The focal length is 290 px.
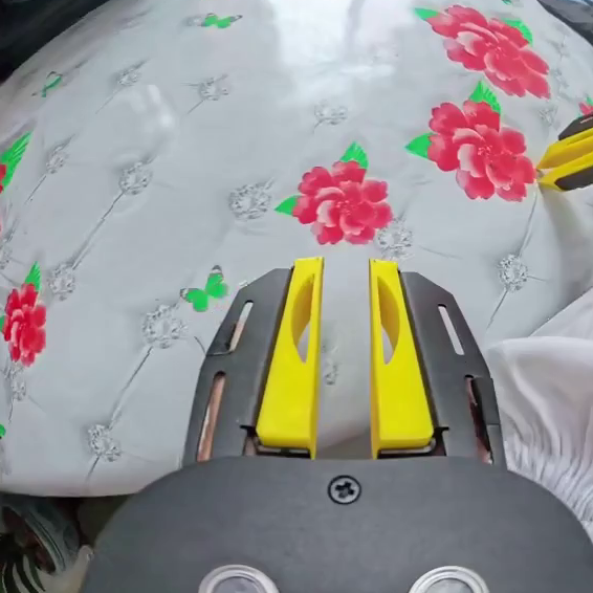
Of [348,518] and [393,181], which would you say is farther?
[393,181]

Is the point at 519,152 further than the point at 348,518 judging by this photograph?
Yes

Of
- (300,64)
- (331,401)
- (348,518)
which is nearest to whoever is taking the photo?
(348,518)

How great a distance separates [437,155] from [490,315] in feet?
0.536

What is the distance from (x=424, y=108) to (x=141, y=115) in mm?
305

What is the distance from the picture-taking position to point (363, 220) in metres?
0.237

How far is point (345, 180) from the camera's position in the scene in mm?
243

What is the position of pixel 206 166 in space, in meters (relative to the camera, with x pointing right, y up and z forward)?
(-0.086, 0.116, 0.249)

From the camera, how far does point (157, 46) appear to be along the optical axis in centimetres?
26.8

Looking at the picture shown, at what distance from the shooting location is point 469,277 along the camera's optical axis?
0.224m

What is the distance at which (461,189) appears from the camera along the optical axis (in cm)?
23.6

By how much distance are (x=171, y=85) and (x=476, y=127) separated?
345mm

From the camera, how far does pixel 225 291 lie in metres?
0.234

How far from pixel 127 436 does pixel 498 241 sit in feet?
1.234

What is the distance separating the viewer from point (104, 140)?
0.256m

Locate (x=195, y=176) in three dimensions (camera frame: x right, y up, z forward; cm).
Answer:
(-9.5, 10.5, 24.8)

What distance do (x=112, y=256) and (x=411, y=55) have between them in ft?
1.288

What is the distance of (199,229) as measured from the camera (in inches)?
9.53

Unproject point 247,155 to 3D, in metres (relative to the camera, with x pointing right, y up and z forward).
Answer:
(-0.048, 0.126, 0.249)

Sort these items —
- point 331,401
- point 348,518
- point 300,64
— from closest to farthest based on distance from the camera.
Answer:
point 348,518
point 331,401
point 300,64

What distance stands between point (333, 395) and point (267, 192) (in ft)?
0.576

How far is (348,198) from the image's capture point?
240mm
